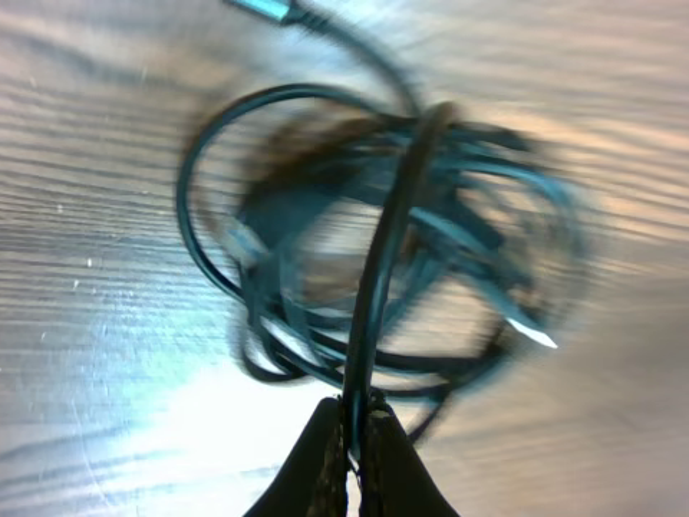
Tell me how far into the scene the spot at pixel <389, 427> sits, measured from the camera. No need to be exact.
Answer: The depth of the spot at pixel <389, 427> is 8 cm.
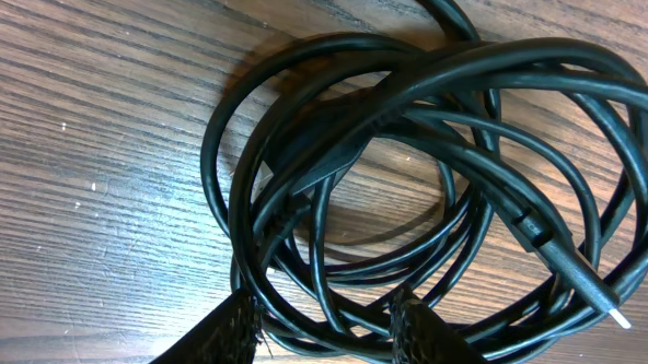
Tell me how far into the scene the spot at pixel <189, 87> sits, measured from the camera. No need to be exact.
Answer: The depth of the spot at pixel <189, 87> is 11 cm.
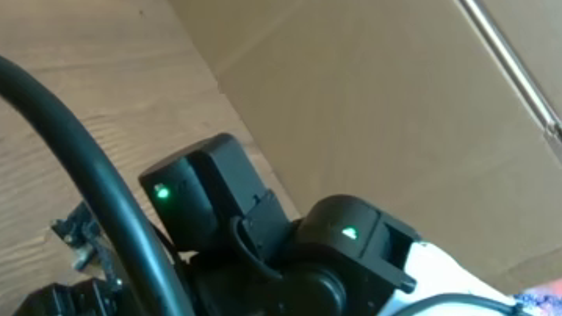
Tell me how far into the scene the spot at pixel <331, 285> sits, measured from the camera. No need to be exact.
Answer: The depth of the spot at pixel <331, 285> is 29 cm.
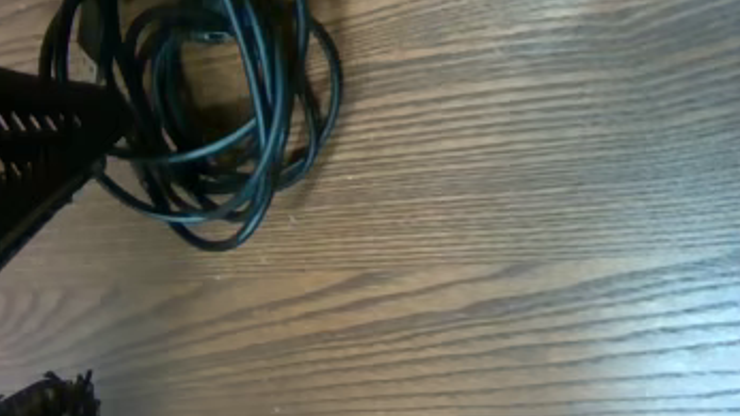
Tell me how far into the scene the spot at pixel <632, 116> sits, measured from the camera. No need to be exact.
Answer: The depth of the spot at pixel <632, 116> is 23 cm.
